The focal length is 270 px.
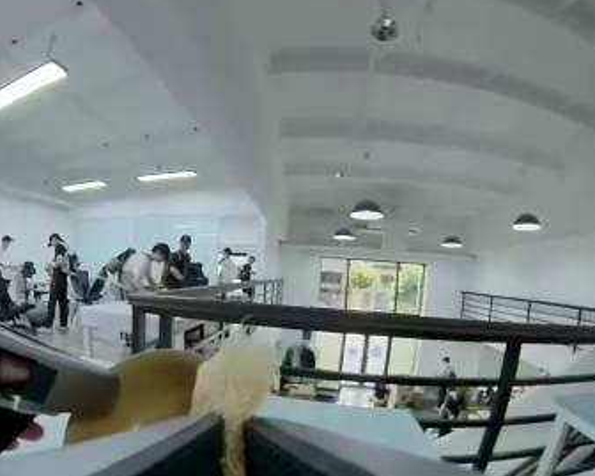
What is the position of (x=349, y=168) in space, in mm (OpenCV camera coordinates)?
(1100, -1445, 5738)

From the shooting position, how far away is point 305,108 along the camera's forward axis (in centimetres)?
405.2

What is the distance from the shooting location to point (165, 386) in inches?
5.27

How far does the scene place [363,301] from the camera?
6.18 m

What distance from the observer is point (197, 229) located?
5047mm

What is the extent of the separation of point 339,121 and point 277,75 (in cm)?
139.4

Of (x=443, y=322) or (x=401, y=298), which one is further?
(x=401, y=298)

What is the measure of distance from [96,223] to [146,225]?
1.23m

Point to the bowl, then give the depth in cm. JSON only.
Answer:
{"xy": [133, 390], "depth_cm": 12.5}

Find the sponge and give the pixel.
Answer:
(229, 390)

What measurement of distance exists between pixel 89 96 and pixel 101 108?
1.099ft

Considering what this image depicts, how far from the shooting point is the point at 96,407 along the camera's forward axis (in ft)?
0.34

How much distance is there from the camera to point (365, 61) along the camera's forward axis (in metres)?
3.12

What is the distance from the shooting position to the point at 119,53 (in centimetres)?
242.0

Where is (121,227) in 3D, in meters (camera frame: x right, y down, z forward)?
(-3.578, -0.337, 4.807)

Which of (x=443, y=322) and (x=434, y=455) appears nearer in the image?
(x=434, y=455)

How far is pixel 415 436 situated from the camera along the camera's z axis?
0.55 meters

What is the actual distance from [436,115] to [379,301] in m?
4.00

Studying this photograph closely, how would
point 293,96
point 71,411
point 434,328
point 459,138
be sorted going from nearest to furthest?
point 71,411, point 434,328, point 293,96, point 459,138
